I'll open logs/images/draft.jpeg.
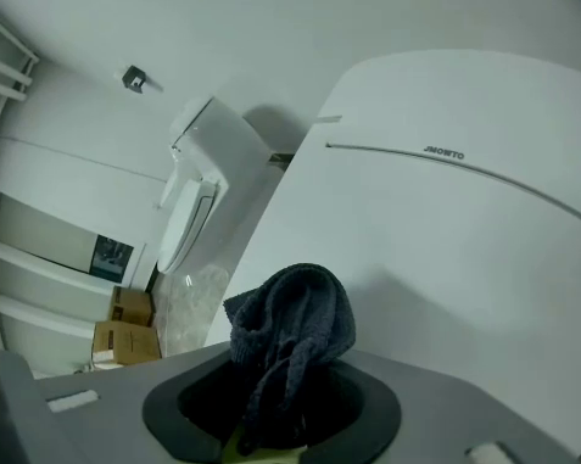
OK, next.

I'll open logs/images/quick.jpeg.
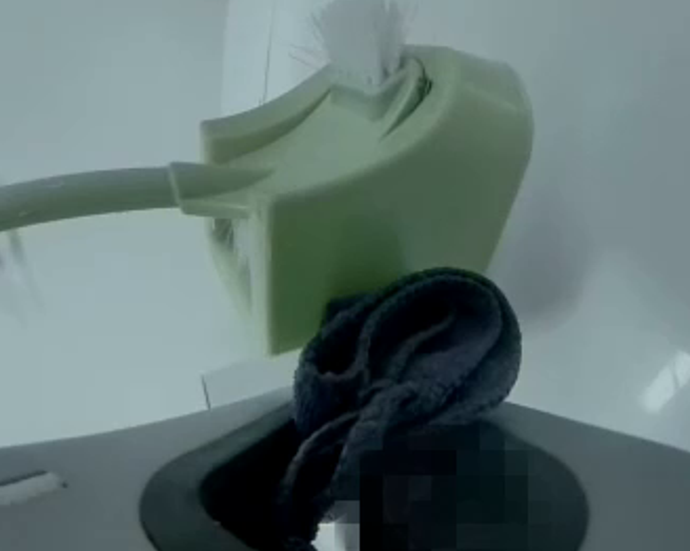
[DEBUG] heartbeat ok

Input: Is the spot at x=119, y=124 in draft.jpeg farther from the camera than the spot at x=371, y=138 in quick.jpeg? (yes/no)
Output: Yes
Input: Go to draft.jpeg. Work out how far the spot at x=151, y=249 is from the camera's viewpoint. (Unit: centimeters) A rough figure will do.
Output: ~210cm
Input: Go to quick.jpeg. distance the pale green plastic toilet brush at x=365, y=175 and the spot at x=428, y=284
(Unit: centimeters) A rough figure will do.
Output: ~4cm
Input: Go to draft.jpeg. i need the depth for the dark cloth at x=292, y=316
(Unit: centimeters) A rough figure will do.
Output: ~9cm
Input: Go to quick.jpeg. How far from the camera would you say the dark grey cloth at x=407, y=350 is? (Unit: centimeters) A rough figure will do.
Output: ~9cm
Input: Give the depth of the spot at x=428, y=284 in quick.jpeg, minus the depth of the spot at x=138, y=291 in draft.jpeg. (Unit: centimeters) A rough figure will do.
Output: -186cm
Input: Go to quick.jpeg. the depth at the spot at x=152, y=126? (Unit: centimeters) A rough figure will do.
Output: ~51cm
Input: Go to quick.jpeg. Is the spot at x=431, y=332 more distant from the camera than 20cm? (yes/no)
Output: No
